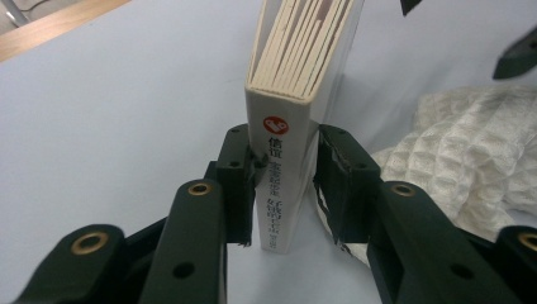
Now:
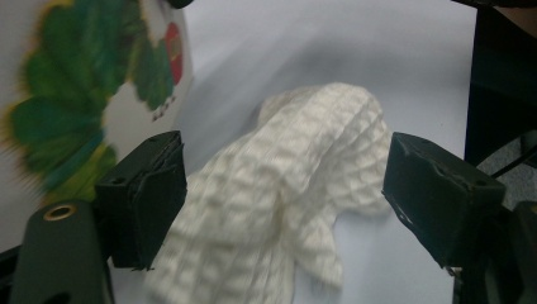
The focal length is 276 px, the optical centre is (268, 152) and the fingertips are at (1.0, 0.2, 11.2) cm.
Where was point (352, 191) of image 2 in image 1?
[531, 188]
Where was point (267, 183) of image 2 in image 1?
[470, 165]
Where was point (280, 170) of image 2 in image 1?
[490, 153]
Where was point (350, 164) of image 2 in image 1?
[533, 160]
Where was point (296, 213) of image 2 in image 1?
[494, 194]
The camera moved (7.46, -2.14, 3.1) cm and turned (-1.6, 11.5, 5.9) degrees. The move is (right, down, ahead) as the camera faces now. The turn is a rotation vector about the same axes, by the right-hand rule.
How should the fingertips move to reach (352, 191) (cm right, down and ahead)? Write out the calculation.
Same point in image 1: (531, 188)
Lens distortion: small
Corrected for the turn = (531, 188) rotated by (1.6, -11.5, -5.9) degrees = (442, 155)
Shift in x = 442 − 352 = 90 px
Pixels from centre = 442 − 268 = 174 px
Depth = (focal length × move right − pixels from centre × move ahead) ÷ shift = (276 × 7.46 − 174 × 3.1) ÷ 90 = (2058.96 − 539.4) ÷ 90 = 1519.56 ÷ 90 = 16.9 cm
Right of the camera = (x − centre x) × depth ÷ focal length = (352 − 268) × 16.9 ÷ 276 = 5.1 cm
Down from the camera = (y − centre y) × depth ÷ focal length = (191 − 152) × 16.9 ÷ 276 = 2.4 cm
From the fingertips = (right, down, depth) − fingertips = (5.1, 2.4, 16.9) − (1.0, 0.2, 11.2) = (4.1, 2.2, 5.7) cm
Between the fingers? no
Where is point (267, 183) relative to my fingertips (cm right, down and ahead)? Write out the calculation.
Same point in image 1: (470, 165)
Lens distortion: small
Corrected for the turn = (470, 165) rotated by (1.6, -11.5, -5.9) degrees = (395, 140)
Shift in x = 395 − 267 = 128 px
Pixels from centre = 395 − 268 = 127 px
Depth = (focal length × move right − pixels from centre × move ahead) ÷ shift = (276 × 7.46 − 127 × 3.1) ÷ 128 = (2058.96 − 393.7) ÷ 128 = 1665.26 ÷ 128 = 13.0 cm
Right of the camera = (x − centre x) × depth ÷ focal length = (267 − 268) × 13.0 ÷ 276 = 0.0 cm
Down from the camera = (y − centre y) × depth ÷ focal length = (183 − 152) × 13.0 ÷ 276 = 1.5 cm
From the fingertips = (right, down, depth) − fingertips = (0.0, 1.5, 13.0) − (1.0, 0.2, 11.2) = (-1.0, 1.3, 1.8) cm
Between the fingers? maybe
